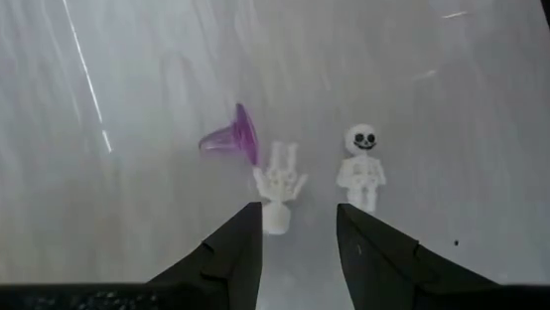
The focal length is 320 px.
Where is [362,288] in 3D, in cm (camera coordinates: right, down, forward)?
(2.3, 3.5, 8.3)

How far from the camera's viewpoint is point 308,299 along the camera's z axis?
0.132 metres

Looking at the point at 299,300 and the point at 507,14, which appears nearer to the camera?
the point at 299,300

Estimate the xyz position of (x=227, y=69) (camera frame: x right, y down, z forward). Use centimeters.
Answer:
(-1.9, -3.5, 13.0)

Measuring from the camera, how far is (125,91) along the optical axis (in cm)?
12.1

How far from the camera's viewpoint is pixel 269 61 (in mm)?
134

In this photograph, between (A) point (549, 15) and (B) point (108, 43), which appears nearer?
(B) point (108, 43)

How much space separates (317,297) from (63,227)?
10.2 cm

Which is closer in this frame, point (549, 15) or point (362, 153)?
point (362, 153)

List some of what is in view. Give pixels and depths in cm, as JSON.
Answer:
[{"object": "white skeleton", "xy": [361, 166], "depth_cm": 13.6}]

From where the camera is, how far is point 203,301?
0.043m

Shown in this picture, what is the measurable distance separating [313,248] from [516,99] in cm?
12.7

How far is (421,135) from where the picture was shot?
148 mm

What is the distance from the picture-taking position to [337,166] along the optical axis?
138 mm

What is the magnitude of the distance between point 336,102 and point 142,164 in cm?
8.3

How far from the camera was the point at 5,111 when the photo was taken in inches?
4.42

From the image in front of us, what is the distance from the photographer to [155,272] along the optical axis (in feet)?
0.393

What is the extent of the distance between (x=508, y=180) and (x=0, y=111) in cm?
21.8
